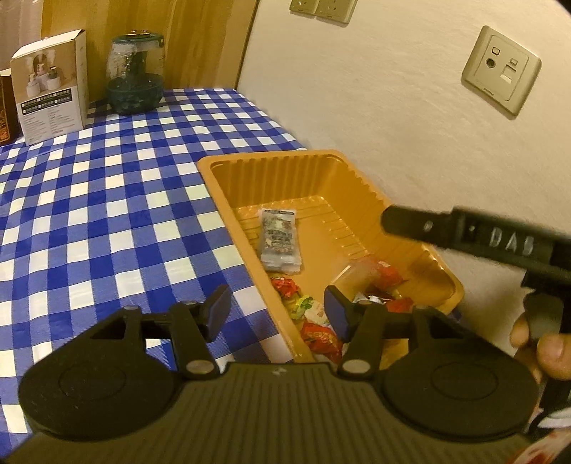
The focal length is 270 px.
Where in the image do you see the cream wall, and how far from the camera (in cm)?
(393, 107), 33.3 cm

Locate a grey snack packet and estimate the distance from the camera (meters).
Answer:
(280,239), 0.290 meters

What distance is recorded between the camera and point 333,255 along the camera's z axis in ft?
1.071

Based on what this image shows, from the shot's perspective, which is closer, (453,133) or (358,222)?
(453,133)

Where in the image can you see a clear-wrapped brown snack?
(357, 277)

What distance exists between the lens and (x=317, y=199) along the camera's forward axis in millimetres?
394

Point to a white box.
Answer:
(50, 89)

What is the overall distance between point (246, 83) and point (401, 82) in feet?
1.441

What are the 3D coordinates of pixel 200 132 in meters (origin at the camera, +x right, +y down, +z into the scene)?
(-0.142, -0.171, 0.457)

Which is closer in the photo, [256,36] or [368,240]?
[368,240]

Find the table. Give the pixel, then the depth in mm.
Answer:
(89,221), 264 mm

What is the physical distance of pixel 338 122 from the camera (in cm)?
42.5

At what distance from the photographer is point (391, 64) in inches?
12.16

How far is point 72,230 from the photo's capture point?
24.9 cm

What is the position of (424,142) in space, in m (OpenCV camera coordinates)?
(0.199, -0.112, 0.308)

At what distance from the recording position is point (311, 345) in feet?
0.636

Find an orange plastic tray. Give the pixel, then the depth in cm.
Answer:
(343, 186), 37.1 cm

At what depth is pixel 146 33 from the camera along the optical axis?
1.178 ft

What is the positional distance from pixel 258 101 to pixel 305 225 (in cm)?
39.9

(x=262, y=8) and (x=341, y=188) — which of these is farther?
(x=262, y=8)

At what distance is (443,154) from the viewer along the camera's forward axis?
11.41 inches

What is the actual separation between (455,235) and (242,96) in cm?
63.5

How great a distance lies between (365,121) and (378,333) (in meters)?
0.378
